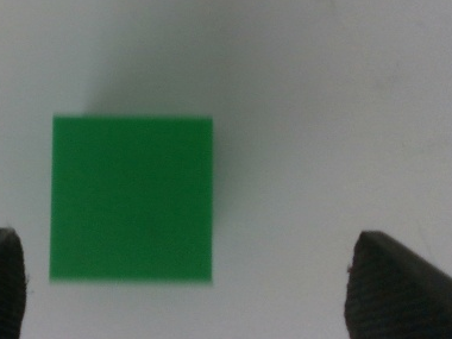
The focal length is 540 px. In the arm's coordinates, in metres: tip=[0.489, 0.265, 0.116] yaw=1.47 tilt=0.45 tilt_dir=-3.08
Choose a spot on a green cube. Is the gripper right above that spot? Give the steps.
Green cube: at (131, 198)
Where the gripper would land: (189, 239)
Error right in the image ≈ -0.017 m
Error up in the image ≈ 0.013 m
Image right, in the arm's axes = (cos(yaw), sin(yaw)) = (cos(1.47), sin(1.47)) = (0.101, 0.995)
Image up, in the arm's axes = (-sin(yaw), cos(yaw)) = (-0.995, 0.101)
Move = error right * image right + error up * image up = -0.017 * (0.101, 0.995) + 0.013 * (-0.995, 0.101) = (-0.015, -0.016) m
New position = tip + move = (0.489, 0.265) + (-0.015, -0.016) = (0.474, 0.249) m
Length of the move = sqrt((-0.015)^2 + (-0.016)^2) = 0.022 m
Lined up (within 0.02 m)? 0.022 >= 0.02, so no
